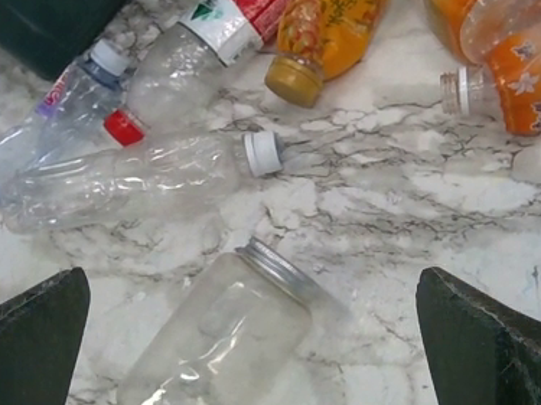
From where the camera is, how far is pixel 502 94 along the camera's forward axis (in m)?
0.320

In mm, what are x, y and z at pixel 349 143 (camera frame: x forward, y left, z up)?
(405, -57, 42)

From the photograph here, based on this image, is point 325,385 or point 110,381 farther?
point 110,381

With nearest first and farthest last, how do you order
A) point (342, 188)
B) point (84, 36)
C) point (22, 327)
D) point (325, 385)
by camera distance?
1. point (22, 327)
2. point (325, 385)
3. point (342, 188)
4. point (84, 36)

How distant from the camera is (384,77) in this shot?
16.33 inches

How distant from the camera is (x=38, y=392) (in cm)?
11.9

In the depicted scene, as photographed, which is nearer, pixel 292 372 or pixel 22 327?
pixel 22 327

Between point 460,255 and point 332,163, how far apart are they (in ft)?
0.367

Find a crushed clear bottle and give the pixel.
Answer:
[123,177]

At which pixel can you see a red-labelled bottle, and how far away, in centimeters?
(224, 19), 43.1 centimeters

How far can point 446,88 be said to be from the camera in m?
0.346

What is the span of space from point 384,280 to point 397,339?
0.038m

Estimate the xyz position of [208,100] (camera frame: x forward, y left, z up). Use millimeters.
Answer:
(467, 51, 84)

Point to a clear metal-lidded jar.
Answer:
(217,350)

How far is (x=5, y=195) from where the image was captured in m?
0.469

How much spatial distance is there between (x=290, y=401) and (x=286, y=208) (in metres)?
0.132

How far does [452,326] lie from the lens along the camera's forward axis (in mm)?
120

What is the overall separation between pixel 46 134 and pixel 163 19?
155mm

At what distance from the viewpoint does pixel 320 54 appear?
0.396 metres

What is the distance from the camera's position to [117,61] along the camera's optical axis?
49.7 centimetres
